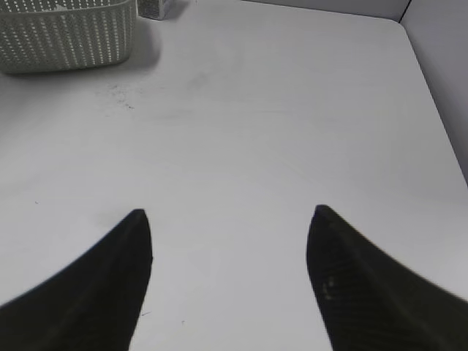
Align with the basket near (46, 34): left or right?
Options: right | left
left
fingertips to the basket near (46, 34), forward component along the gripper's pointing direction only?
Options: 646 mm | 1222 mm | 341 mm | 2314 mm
341 mm
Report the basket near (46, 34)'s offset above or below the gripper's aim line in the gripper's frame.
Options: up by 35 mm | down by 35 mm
up by 35 mm
